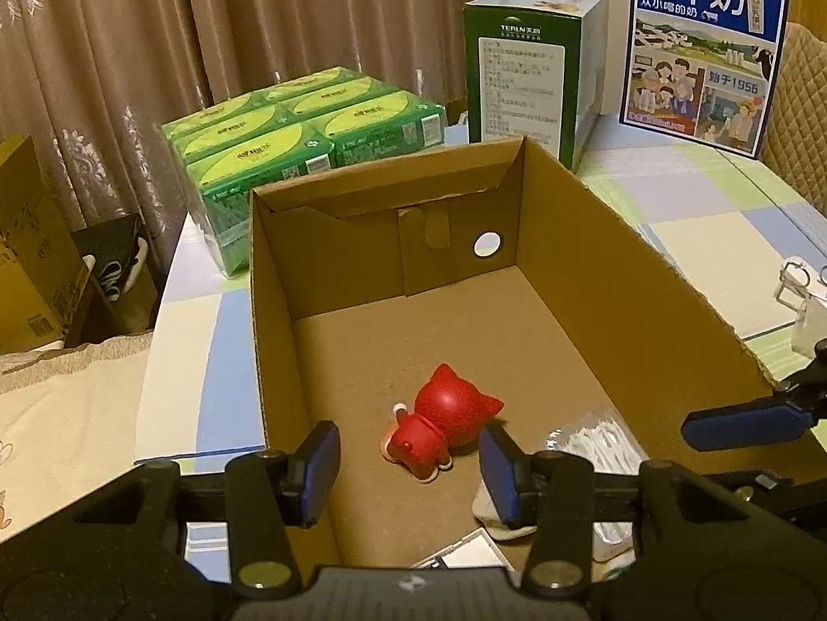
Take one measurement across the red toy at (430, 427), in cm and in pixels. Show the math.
Real size ≈ 6.4 cm
Edges: (400, 463), (469, 383)
Size in the image = sqrt((469 - 400)^2 + (463 - 383)^2) = 106 px
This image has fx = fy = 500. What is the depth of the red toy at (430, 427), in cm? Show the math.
Depth = focal length * real size / size in the image = 500 * 6.4 / 106 = 30.2 cm
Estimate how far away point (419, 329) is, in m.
0.395
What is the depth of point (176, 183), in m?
1.425
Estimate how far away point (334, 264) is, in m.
0.383
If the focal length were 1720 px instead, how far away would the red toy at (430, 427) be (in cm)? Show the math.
Depth = focal length * real size / size in the image = 1720 * 6.4 / 106 = 103.8 cm
